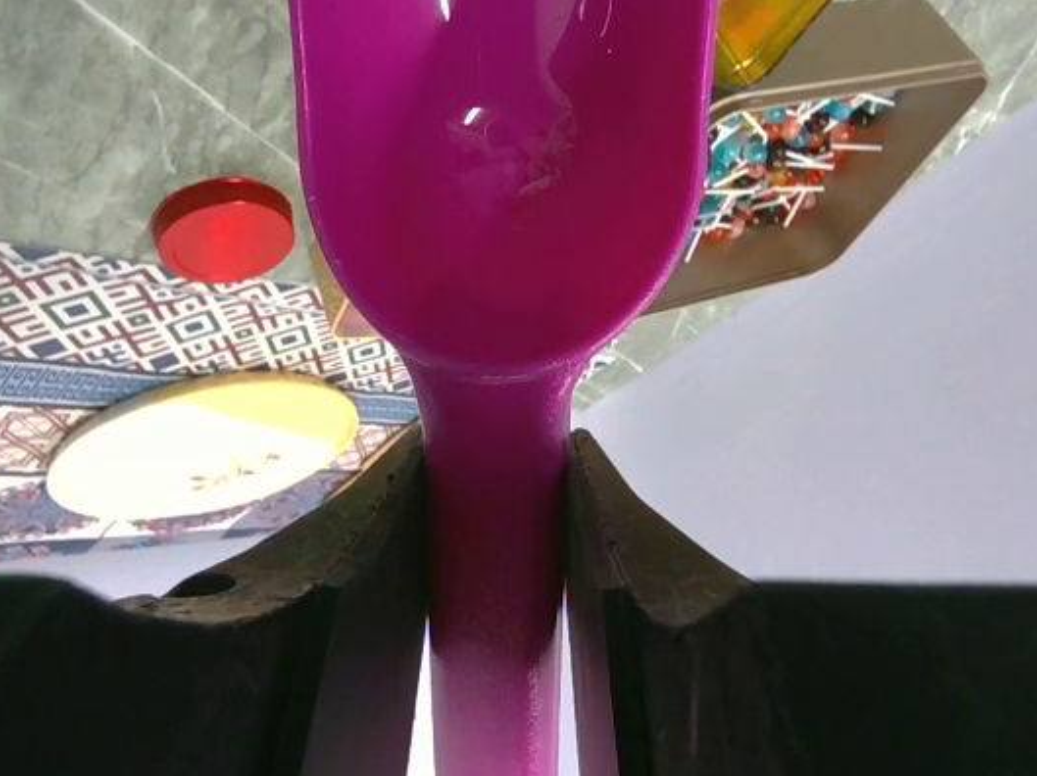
<question>please estimate depth for the red lid
Spell it out.</question>
<answer>Three hundred fifty-two millimetres</answer>
<question>Across, is the red lid bigger than 50 millimetres?</question>
<answer>Yes</answer>
<question>How much distance lies between the brown tray at x=867, y=44 and the red lid at x=222, y=230, point to point? Spell it out.</question>
<answer>Three hundred twenty-two millimetres</answer>
<question>Which one is deeper in the image, the purple scoop or the brown tray at x=867, y=44?</question>
<answer>The brown tray</answer>
